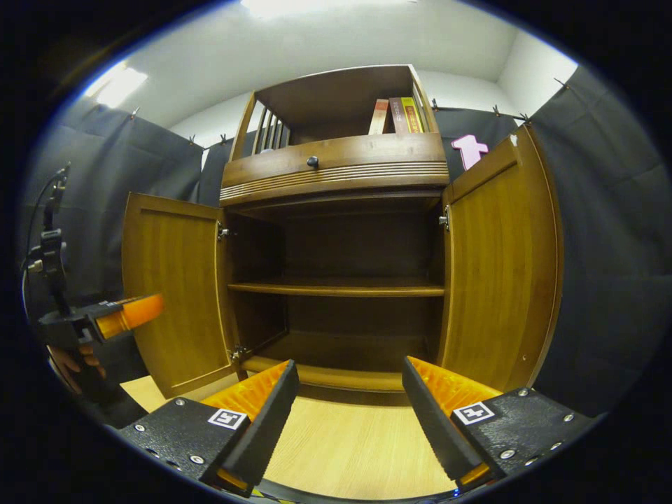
Please determine how far apart the spot at [481, 197] and the spot at [204, 248] are.
1) 244 cm 2) 500 cm 3) 58 cm 4) 119 cm

3)

Measure how far the spot at [346, 182] and the spot at [490, 186] are from each other.
1) 14 cm 2) 10 cm 3) 30 cm 4) 20 cm

3)

Measure the spot at [256, 419] to the spot at [325, 402], straight line.
1) 58 cm 2) 116 cm 3) 29 cm 4) 234 cm

1)

Quick one: how much further out is the spot at [325, 402] than the spot at [490, 186]?
1) 6 cm 2) 28 cm 3) 13 cm 4) 61 cm

2)

Work out how far the spot at [204, 248] is from the camera's viewpoint.
1) 141 cm 2) 29 cm 3) 83 cm 4) 49 cm

4)

